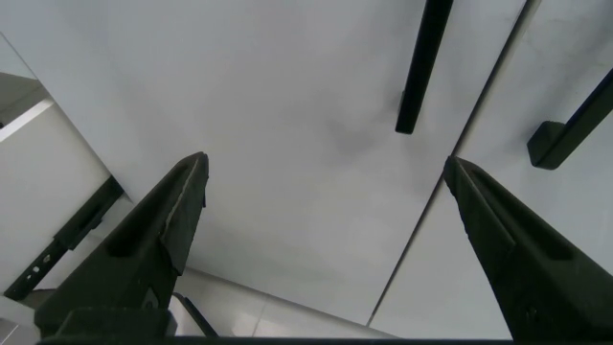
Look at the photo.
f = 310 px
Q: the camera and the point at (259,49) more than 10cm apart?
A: Yep
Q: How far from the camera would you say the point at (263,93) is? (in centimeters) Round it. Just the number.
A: 24
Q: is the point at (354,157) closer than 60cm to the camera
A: Yep
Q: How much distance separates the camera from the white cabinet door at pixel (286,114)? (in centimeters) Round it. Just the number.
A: 25
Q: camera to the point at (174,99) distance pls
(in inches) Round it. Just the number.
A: 11
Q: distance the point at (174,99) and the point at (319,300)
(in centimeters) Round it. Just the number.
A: 41
